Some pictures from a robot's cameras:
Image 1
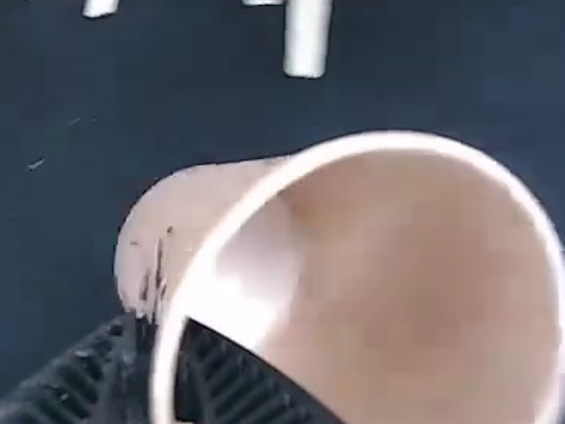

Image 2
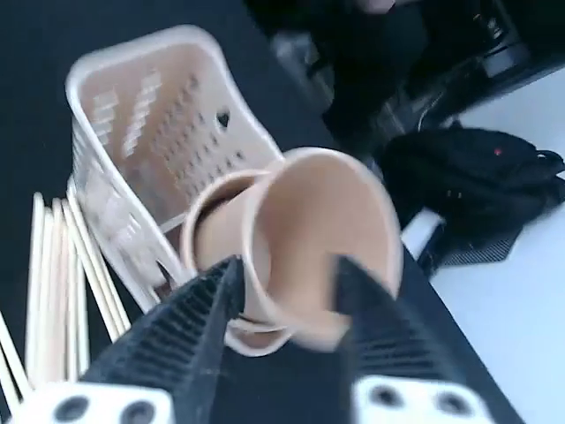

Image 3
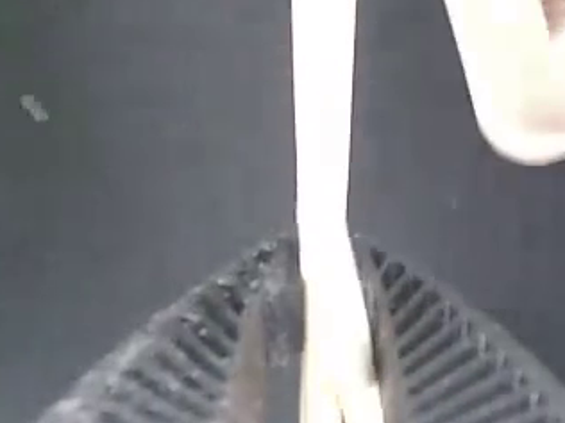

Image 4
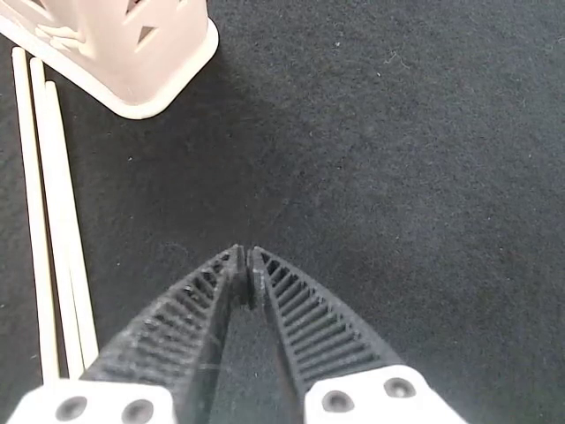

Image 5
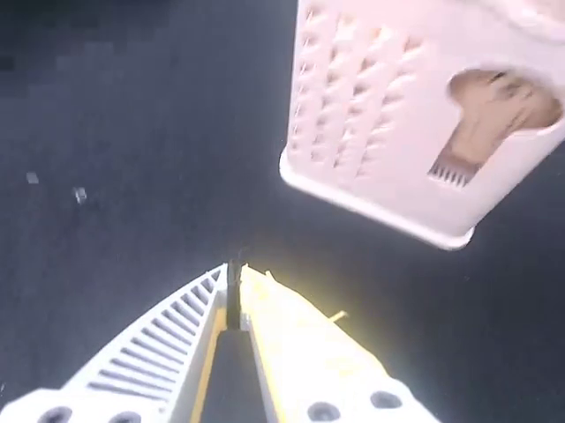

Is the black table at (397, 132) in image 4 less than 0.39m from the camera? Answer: Yes
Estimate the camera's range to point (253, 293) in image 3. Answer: 0.115m
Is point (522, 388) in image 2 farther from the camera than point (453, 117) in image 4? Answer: Yes
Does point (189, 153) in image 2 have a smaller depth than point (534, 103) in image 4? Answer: No
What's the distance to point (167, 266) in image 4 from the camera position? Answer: 0.182m
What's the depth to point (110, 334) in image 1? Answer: 0.123m
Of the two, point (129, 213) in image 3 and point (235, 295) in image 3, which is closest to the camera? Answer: Point (235, 295) in image 3
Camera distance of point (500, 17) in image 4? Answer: 0.226m
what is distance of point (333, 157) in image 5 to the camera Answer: 0.262m
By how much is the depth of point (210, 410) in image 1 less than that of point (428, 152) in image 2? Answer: 0.892m
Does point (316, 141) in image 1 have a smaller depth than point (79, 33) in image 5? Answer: Yes
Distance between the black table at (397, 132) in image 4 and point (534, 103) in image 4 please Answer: 0.077m
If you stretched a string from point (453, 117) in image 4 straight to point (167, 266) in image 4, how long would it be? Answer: 0.161m
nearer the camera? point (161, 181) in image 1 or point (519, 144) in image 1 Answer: Point (161, 181) in image 1
